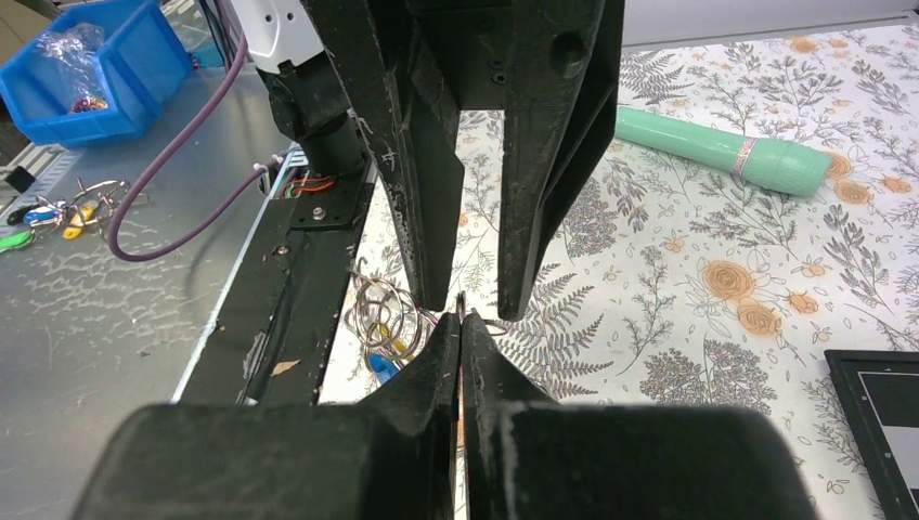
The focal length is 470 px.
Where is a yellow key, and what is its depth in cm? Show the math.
Location: (75, 230)
Edges: (68, 239), (92, 200)
Size in the image = sqrt((92 - 68)^2 + (239 - 200)^2) = 46 px
Actual size ≈ 5.7 cm
Depth = focal length * actual size / size in the image = 470 * 5.7 / 46 = 58.2 cm
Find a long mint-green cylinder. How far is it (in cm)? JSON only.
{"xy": [774, 163], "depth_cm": 41.4}
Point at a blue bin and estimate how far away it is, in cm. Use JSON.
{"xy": [142, 62], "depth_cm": 66.6}
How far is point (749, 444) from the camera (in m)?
0.031
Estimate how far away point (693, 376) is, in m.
0.344
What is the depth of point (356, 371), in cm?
38.8
